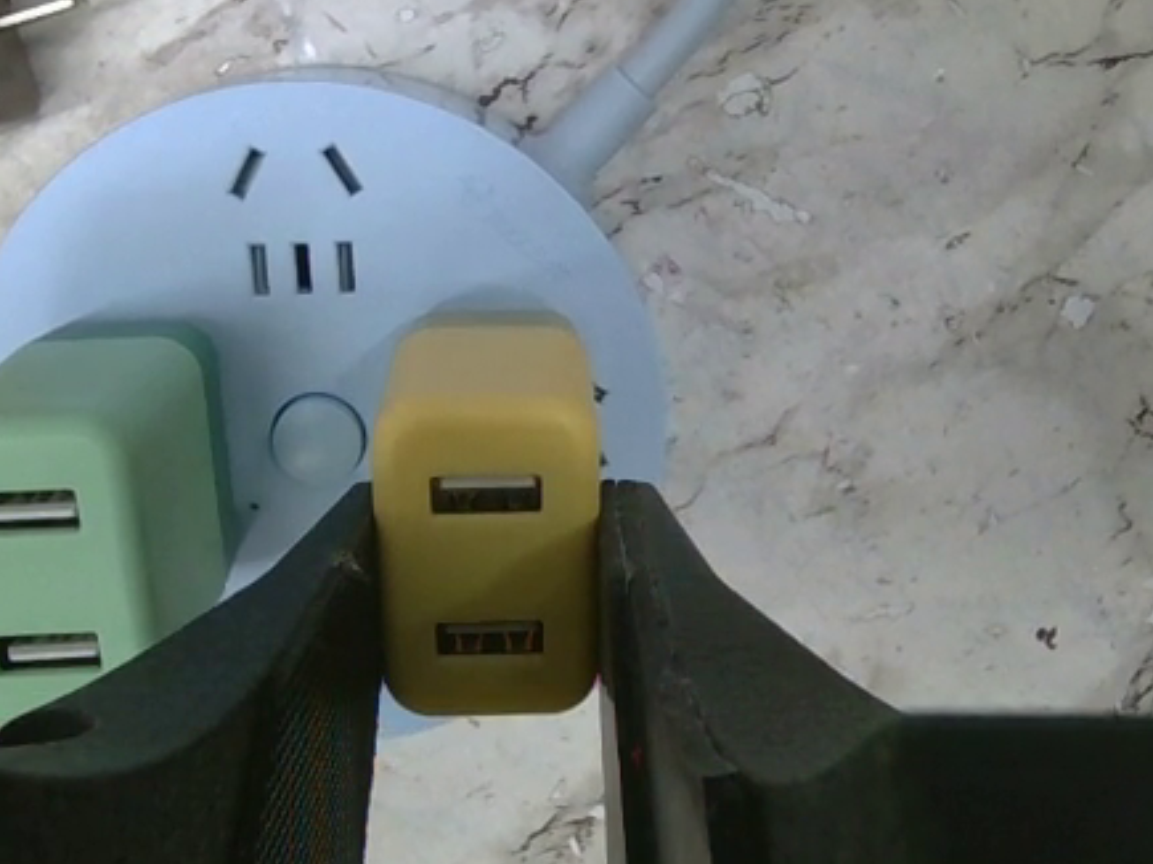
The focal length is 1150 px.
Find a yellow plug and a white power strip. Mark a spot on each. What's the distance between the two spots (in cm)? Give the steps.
Yellow plug: pixel (483, 449), depth ~ 12.7 cm
White power strip: pixel (306, 210), depth ~ 16.5 cm
Offset across the image ~ 4.2 cm
Depth offset = 16.5 - 12.7 = 3.8 cm
Total distance = sqrt(offset across the image**2 + depth offset**2) = sqrt(4.2**2 + 3.8**2) = 5.7 cm
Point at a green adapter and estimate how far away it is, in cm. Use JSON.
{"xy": [70, 483], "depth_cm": 12.9}
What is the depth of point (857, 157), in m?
0.198
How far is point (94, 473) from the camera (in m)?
0.129
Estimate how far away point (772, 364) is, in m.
0.207
